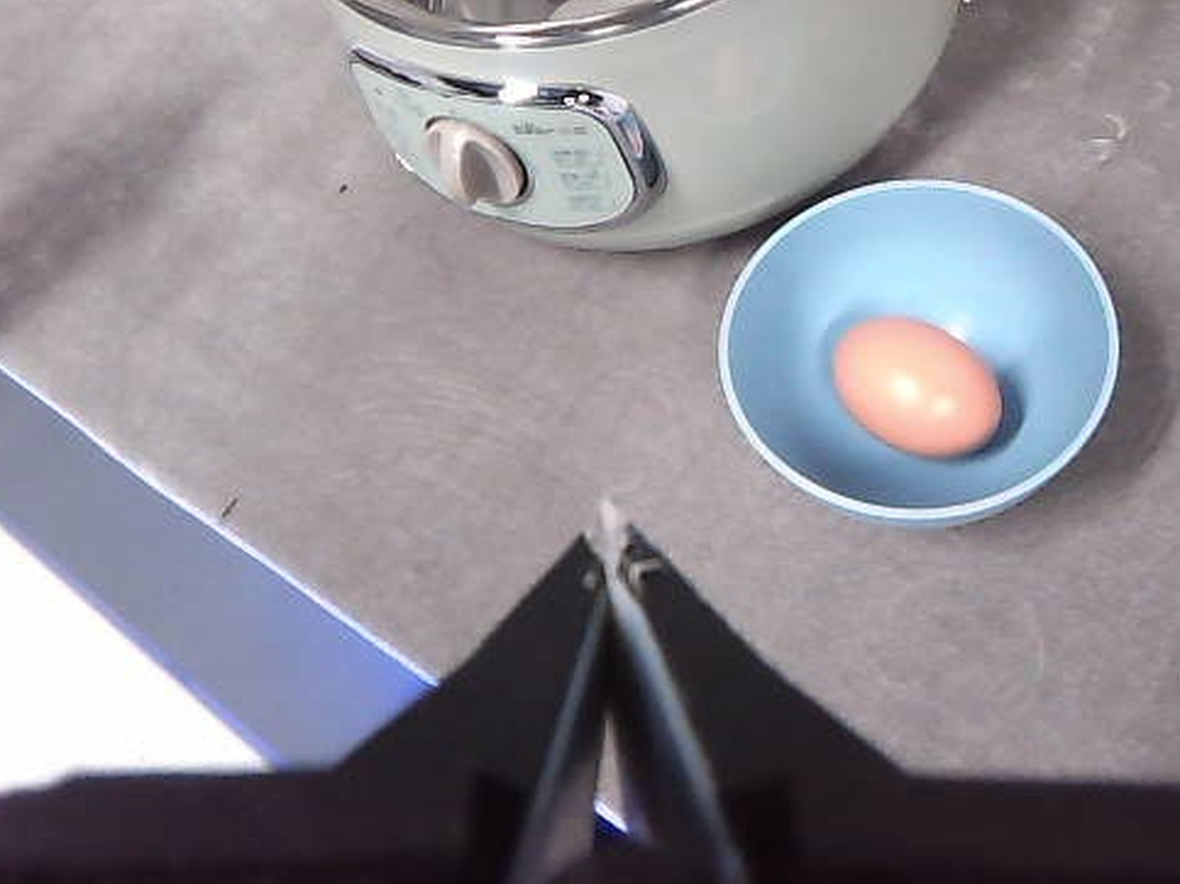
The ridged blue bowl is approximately 12cm in width.
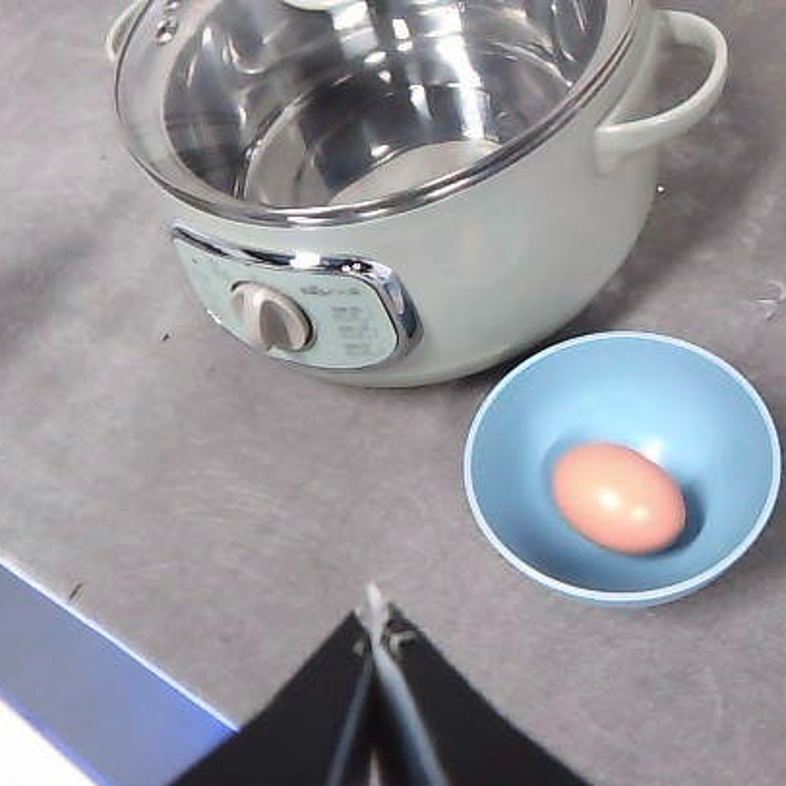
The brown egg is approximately 4cm in width.
